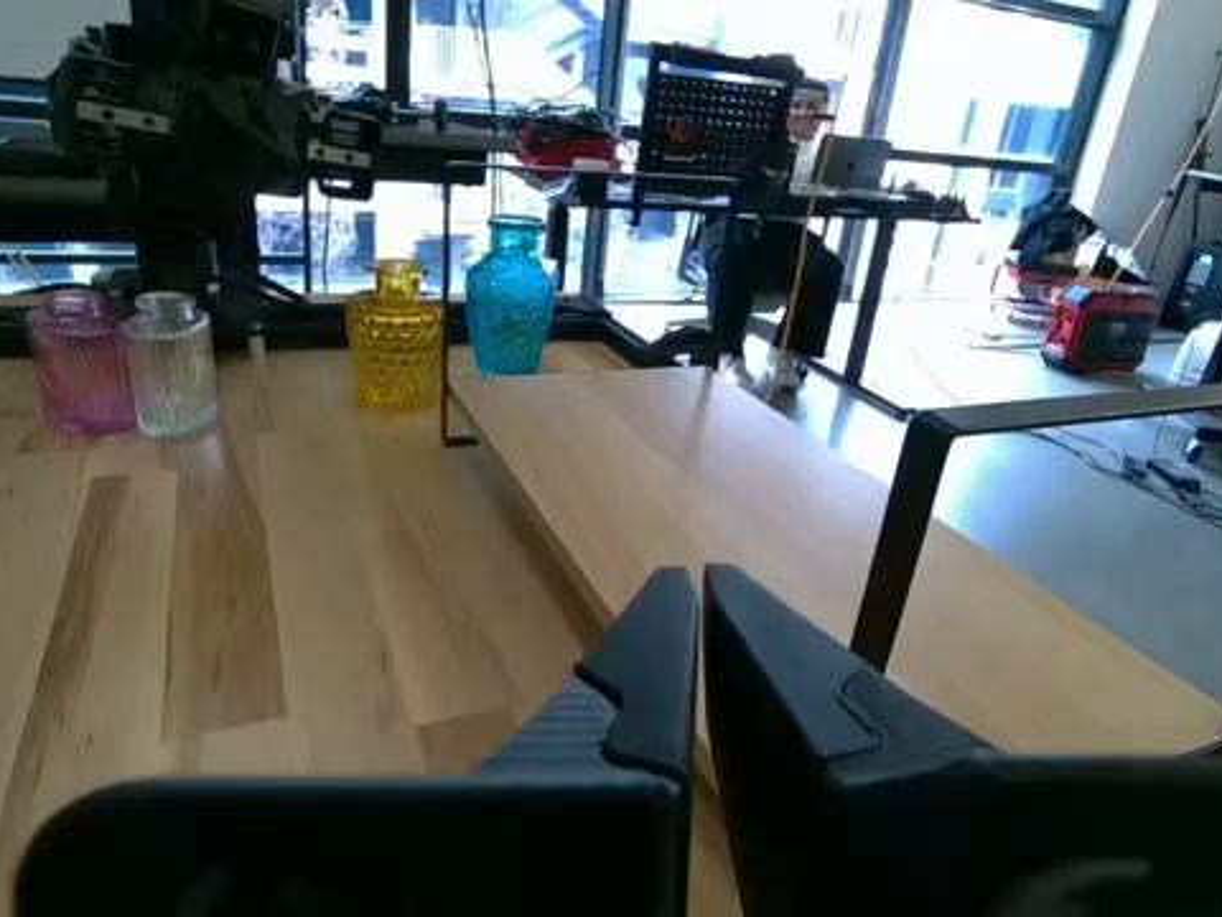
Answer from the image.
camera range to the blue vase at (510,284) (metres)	0.635
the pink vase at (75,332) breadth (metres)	0.053
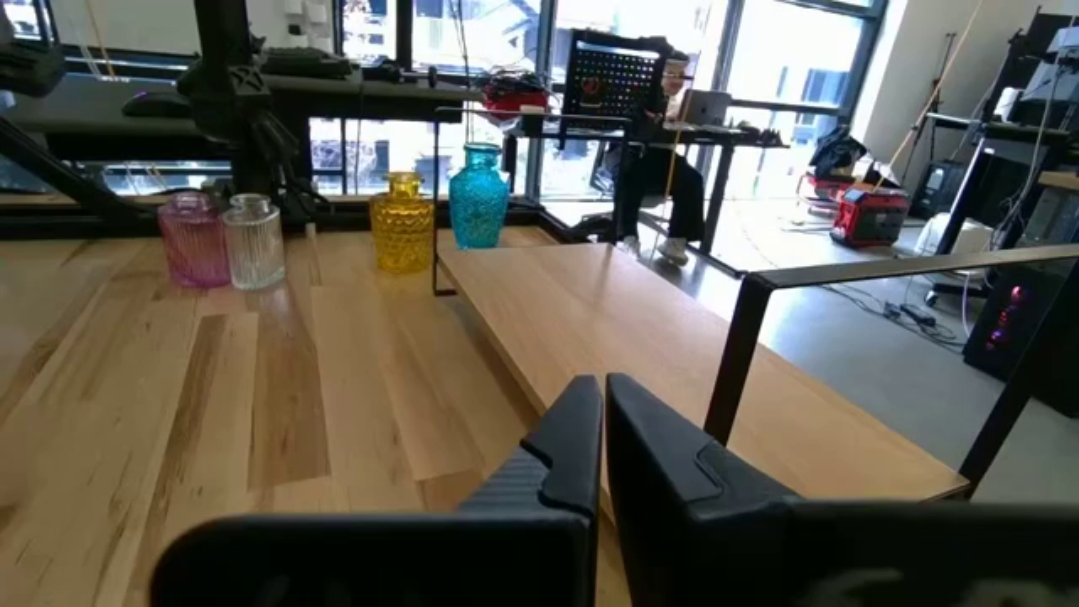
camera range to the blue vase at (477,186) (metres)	0.635
